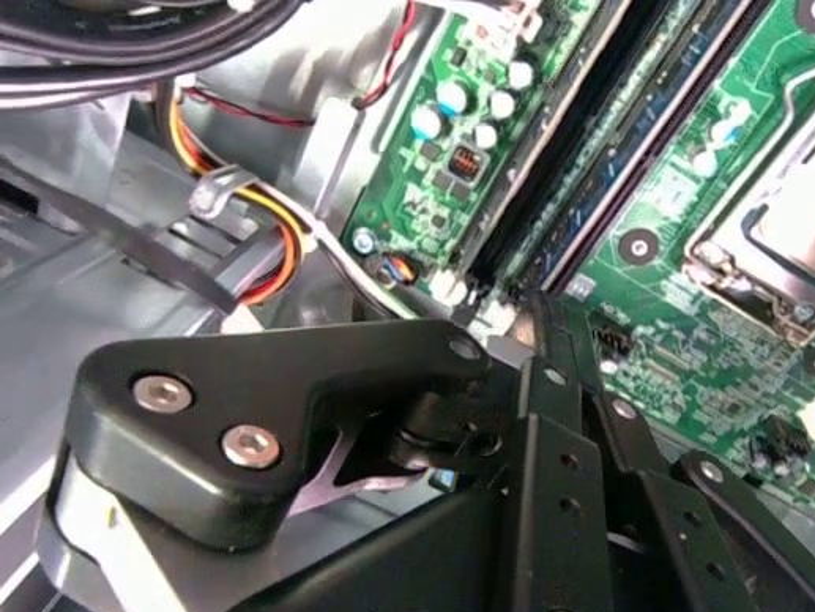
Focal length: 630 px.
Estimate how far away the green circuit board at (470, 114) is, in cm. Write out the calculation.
Actual size ~ 3.4 cm
Edge pixels: (419, 83), (522, 147)
Apparent size = sqrt((522 - 419)**2 + (147 - 83)**2) = 121 px
Distance = focal length * actual size / apparent size = 630 * 3.4 / 121 = 17.7 cm
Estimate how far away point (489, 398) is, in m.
0.119
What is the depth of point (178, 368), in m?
0.080
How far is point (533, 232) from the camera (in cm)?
18.8
